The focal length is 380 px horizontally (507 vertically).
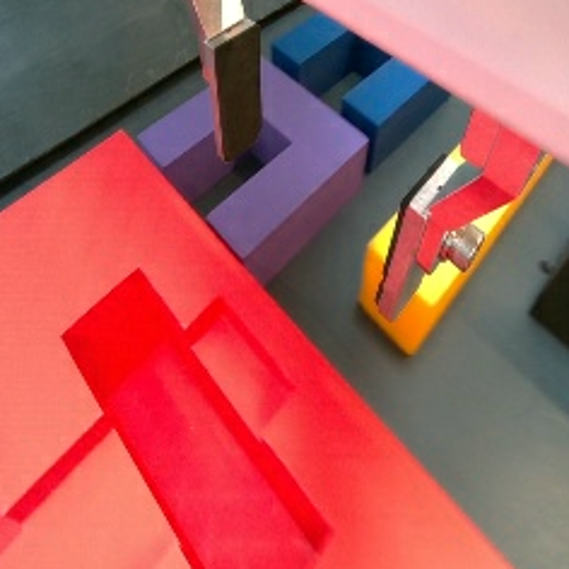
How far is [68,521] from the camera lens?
120 mm

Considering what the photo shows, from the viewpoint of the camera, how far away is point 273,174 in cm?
21.2

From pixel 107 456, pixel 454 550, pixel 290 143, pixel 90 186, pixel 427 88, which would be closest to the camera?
pixel 454 550

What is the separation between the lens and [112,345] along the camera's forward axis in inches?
6.41

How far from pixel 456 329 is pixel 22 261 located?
0.208 metres

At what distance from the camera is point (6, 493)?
0.115m

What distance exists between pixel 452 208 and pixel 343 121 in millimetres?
145

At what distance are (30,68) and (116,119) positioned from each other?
5.7 cm

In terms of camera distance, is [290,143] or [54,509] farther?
[290,143]

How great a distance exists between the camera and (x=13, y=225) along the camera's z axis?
16.2 centimetres

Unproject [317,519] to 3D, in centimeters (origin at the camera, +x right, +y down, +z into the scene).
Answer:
(1.0, 5.6, 12.0)

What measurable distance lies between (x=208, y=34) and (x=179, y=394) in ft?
0.384

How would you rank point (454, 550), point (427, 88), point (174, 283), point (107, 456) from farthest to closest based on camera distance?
point (427, 88) > point (174, 283) > point (107, 456) > point (454, 550)

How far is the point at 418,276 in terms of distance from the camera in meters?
0.129

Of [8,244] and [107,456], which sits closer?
[107,456]

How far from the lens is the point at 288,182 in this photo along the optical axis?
209mm

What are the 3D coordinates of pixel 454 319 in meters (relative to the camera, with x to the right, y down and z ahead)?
(0.093, 0.014, 0.205)

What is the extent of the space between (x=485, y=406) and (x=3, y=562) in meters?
0.198

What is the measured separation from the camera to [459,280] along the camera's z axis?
190mm

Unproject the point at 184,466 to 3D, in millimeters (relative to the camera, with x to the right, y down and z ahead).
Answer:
(-43, 59, 164)

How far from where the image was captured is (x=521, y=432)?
0.584 ft

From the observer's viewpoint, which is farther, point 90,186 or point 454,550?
point 90,186

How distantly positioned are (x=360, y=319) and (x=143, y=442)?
0.385ft
